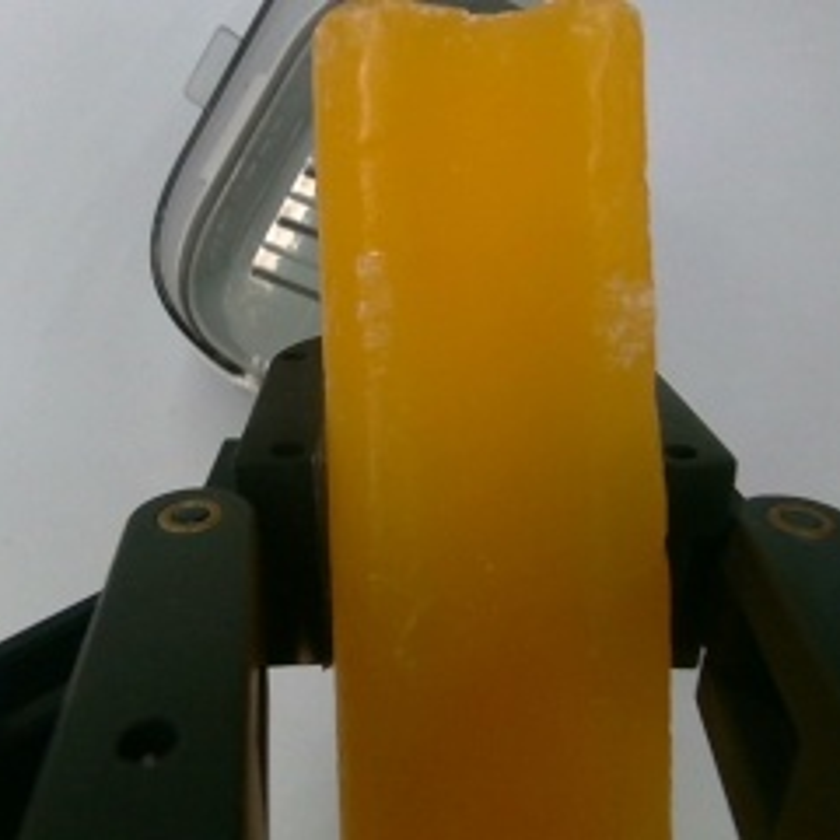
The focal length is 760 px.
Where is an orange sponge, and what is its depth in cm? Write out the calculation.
Location: (495, 435)
Edge pixels: (327, 425), (656, 415)
Size in pixels = sqrt((656 - 327)^2 + (425 - 415)^2) = 329 px
Actual size ≈ 3.3 cm
Depth = focal length * actual size / size in pixels = 760 * 3.3 / 329 = 7.6 cm
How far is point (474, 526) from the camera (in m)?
0.075
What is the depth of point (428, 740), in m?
0.075
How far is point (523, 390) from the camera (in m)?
0.075
